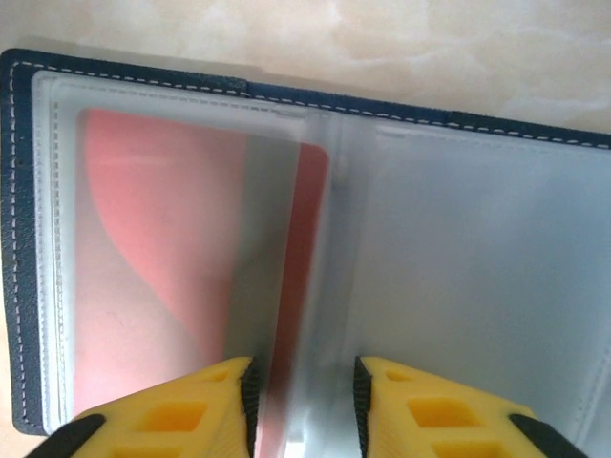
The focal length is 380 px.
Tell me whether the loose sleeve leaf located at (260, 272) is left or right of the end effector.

Looks like left.

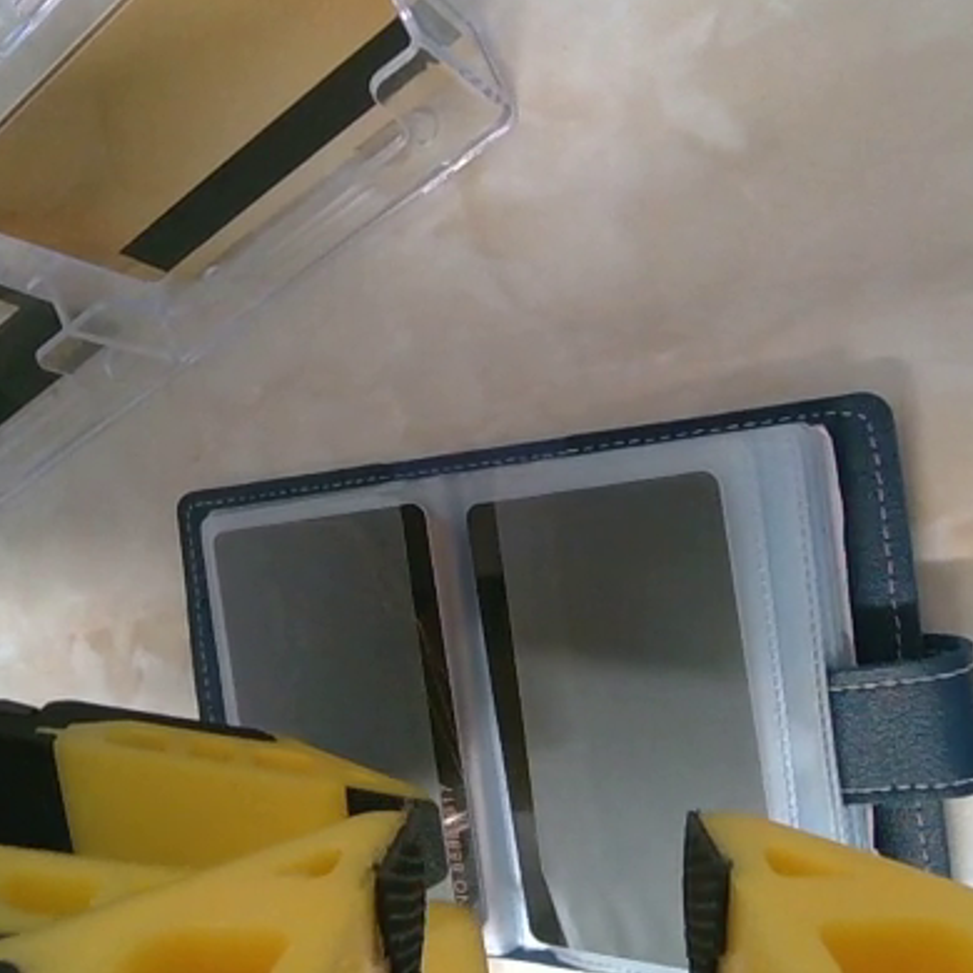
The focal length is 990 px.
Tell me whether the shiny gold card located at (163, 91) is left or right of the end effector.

Looks like left.

